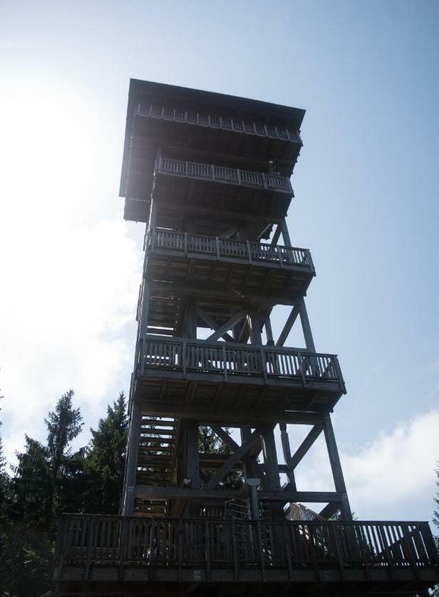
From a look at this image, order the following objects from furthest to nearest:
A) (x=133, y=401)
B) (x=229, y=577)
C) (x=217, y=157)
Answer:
(x=217, y=157) → (x=133, y=401) → (x=229, y=577)

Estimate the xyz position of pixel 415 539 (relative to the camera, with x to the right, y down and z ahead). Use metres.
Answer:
(4.42, 5.44, 10.65)

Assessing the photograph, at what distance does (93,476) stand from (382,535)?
22.2 meters

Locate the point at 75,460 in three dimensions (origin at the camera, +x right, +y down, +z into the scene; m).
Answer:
(-9.29, 10.41, 30.04)

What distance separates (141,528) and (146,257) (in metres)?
9.56

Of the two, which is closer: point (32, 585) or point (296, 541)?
point (296, 541)

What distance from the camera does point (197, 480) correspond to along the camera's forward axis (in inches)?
536

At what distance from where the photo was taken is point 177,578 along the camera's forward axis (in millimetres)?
9292

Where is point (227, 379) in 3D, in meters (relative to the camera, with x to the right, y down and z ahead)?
(0.24, 2.39, 13.78)

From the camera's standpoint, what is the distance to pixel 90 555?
9.22m

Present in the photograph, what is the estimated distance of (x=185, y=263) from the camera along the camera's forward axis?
1708 cm

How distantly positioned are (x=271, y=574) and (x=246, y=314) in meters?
9.77

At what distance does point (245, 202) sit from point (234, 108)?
17.1ft

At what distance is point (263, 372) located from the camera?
1412 cm

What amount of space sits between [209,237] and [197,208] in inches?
135

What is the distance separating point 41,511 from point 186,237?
19.7m

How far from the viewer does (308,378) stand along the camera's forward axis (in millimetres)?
14444

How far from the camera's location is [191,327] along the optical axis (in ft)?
56.7

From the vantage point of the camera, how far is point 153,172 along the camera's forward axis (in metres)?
21.5

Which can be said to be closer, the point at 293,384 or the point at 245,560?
the point at 245,560

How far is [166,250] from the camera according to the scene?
16.8m

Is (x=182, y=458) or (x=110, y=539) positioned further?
(x=182, y=458)

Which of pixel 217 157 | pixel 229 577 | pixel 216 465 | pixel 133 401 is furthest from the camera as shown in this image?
pixel 217 157
